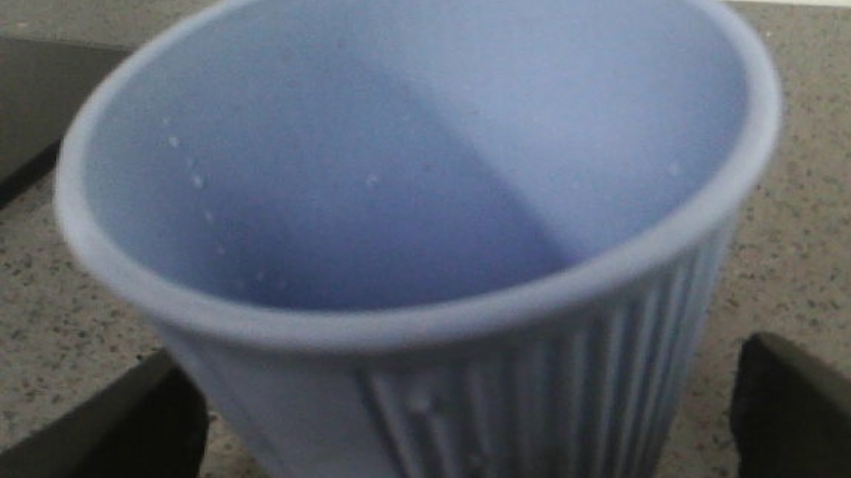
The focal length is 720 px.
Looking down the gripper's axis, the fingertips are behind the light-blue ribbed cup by 2.4 centimetres.
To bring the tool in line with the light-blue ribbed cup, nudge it left.
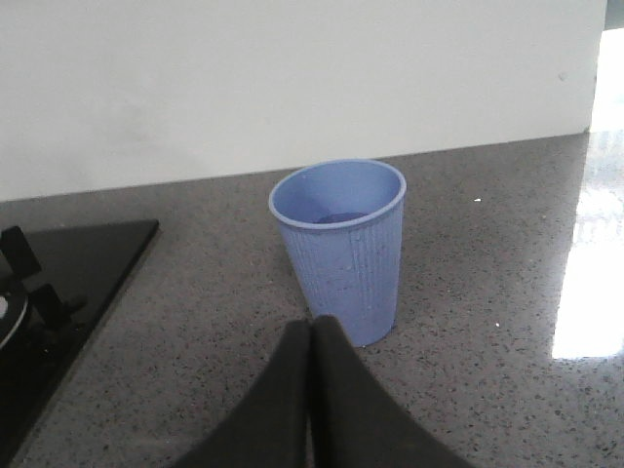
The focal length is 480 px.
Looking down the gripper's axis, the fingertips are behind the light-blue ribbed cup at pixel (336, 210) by 21.3 centimetres.
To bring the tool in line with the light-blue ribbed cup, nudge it right.
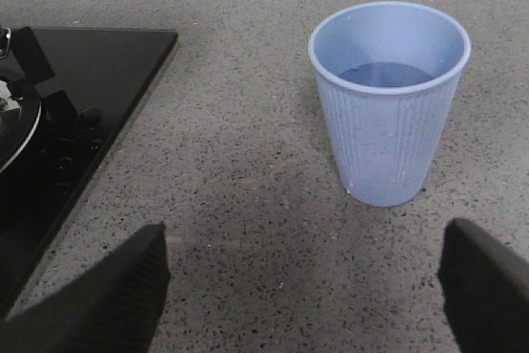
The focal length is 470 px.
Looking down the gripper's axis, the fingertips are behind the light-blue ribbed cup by 11.9 centimetres.
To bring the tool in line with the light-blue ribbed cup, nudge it right.
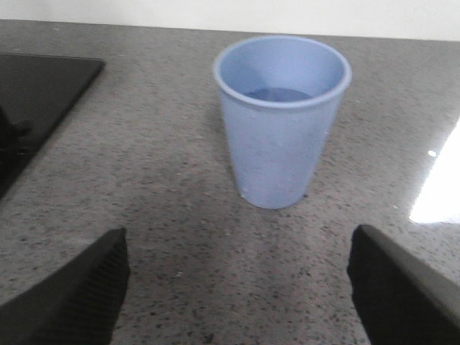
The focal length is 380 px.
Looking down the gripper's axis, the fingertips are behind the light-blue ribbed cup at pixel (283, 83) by 17.8 centimetres.
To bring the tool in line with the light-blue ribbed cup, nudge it right.
